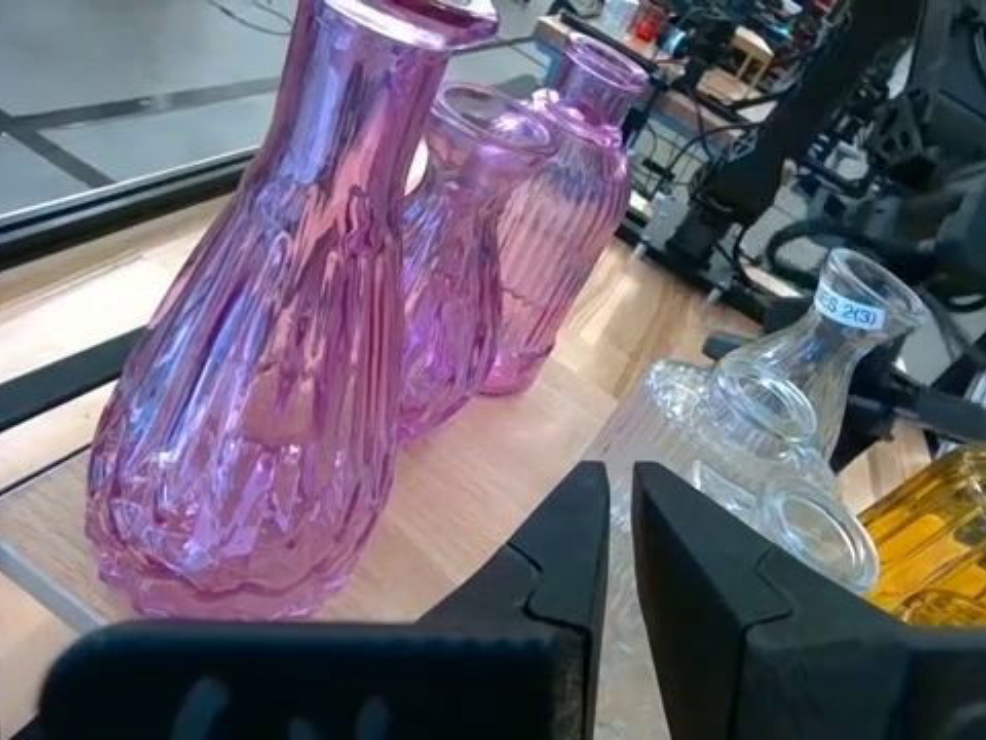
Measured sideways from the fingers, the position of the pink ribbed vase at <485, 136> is 3 centimetres to the left.
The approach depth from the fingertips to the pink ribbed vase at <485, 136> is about 9 centimetres.
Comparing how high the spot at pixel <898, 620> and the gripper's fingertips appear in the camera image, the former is lower.
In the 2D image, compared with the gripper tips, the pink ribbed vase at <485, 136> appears higher.
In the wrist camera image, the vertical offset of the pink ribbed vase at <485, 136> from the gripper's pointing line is 5 centimetres up.
